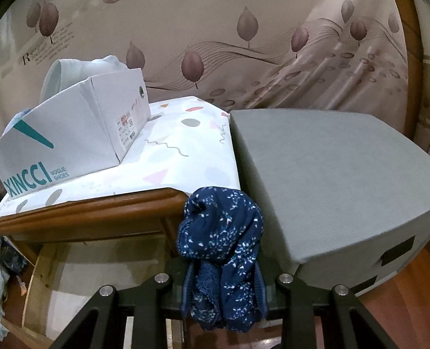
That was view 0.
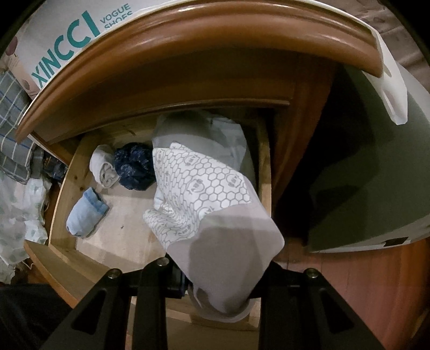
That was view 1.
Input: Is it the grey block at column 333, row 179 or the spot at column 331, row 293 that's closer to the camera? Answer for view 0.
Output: the spot at column 331, row 293
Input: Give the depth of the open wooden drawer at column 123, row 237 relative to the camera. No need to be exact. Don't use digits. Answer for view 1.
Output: twenty-four centimetres
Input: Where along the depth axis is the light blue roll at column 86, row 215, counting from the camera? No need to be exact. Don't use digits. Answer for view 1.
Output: twenty-three centimetres
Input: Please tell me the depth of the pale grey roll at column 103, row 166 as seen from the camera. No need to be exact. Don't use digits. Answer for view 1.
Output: twenty-five centimetres
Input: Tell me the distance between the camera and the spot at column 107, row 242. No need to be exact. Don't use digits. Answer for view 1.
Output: twenty-four centimetres
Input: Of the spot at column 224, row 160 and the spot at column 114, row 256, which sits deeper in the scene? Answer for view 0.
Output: the spot at column 114, row 256
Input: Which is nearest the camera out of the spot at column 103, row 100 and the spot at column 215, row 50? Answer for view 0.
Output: the spot at column 103, row 100
